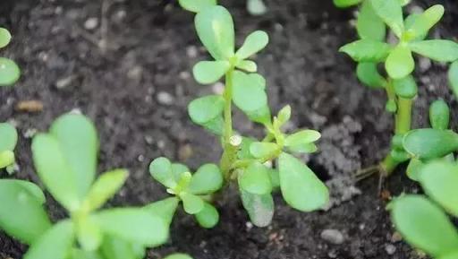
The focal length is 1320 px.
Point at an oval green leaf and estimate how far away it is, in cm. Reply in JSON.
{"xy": [301, 185], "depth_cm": 37.7}
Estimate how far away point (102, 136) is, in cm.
45.5
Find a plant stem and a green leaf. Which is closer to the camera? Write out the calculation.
Plant stem: pixel (228, 129), depth ≈ 39.5 cm
Green leaf: pixel (78, 148), depth ≈ 32.6 cm
Compare the depths: 32.6 < 39.5
Closer to the camera: green leaf
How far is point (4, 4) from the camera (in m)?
0.483
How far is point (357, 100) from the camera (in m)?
0.469
